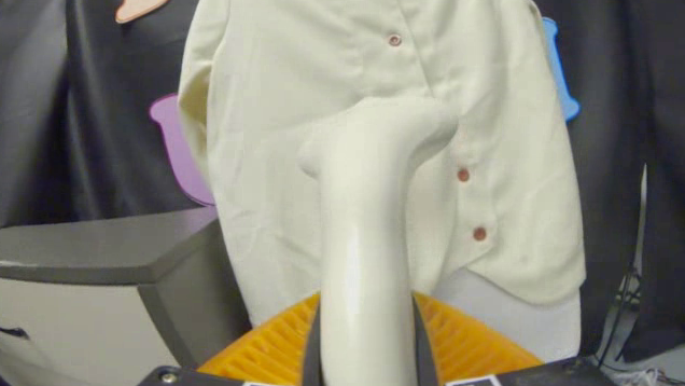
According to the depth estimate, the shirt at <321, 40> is thirty-five centimetres from the camera.
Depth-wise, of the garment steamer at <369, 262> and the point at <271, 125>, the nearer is the garment steamer at <369, 262>.
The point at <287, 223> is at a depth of thirty-five centimetres.
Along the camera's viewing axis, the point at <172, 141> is seventy-three centimetres out.
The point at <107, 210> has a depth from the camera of seventy centimetres.
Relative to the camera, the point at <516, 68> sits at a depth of thirty-five centimetres.
